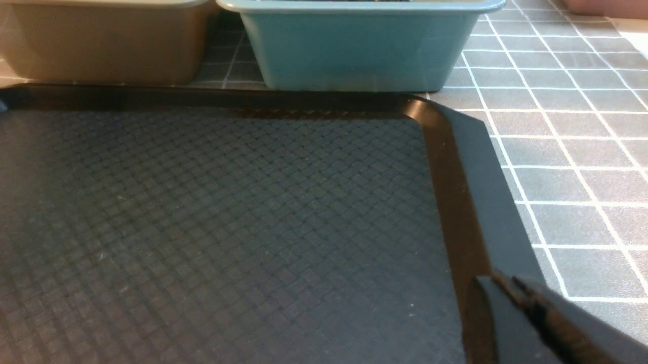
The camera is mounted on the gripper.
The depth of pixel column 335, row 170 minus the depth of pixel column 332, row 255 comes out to 59 mm.
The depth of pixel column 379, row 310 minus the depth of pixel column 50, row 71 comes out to -151 mm.
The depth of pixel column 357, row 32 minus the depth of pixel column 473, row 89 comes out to -71 mm.
